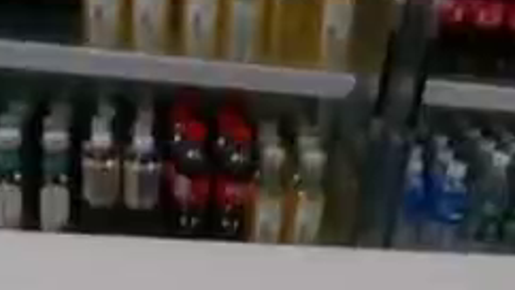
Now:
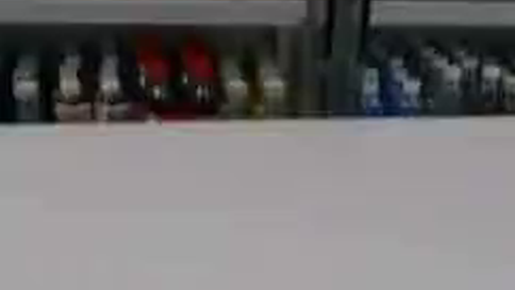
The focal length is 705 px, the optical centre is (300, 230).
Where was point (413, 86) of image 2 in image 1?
[459, 169]
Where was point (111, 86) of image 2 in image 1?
[144, 143]
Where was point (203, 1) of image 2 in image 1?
[249, 65]
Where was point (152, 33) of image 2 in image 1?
[192, 91]
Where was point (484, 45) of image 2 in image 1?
out of view
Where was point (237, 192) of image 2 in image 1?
out of view
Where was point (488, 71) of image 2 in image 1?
out of view
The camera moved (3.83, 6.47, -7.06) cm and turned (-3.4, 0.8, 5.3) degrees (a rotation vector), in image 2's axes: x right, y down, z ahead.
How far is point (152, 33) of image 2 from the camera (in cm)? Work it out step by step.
Same point in image 1: (192, 91)
Lens distortion: small
Without the rotation = (192, 91) rotated by (3.4, -0.8, -5.3) degrees = (166, 58)
Shift in y = 58 - 33 = 25 px
Pixels from centre = 58 - 230 = -172 px
Depth = (focal length * move down - pixels from centre * move ahead) / shift = (705 * 6.47 - (-172) * (-7.06)) / 25 = (4561.35 - 1214.32) / 25 = 3347.03 / 25 = 133.9 cm
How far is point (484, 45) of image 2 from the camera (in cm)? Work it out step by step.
Same point in image 1: out of view, so can't triangulate
Estimated depth ≈ 155.8 cm
